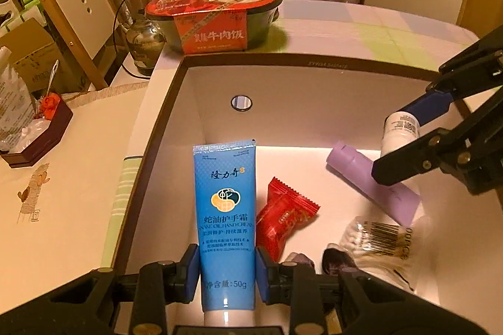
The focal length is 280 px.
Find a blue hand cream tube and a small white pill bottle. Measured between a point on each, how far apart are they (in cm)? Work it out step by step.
Blue hand cream tube: at (225, 206), depth ~ 15.1 cm
Small white pill bottle: at (401, 129), depth ~ 14.6 cm
Difference across the image ~ 11.9 cm
Depth difference = 15.1 - 14.6 = 0.5 cm
Total distance = sqrt(difference across the image**2 + depth difference**2) = sqrt(11.9**2 + 0.5**2) = 11.9 cm
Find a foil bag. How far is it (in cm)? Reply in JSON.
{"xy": [1, 102], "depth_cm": 65.7}
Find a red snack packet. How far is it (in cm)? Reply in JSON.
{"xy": [284, 218], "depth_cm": 21.8}
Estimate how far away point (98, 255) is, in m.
0.536
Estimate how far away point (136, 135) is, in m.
0.321
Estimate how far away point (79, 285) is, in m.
0.075
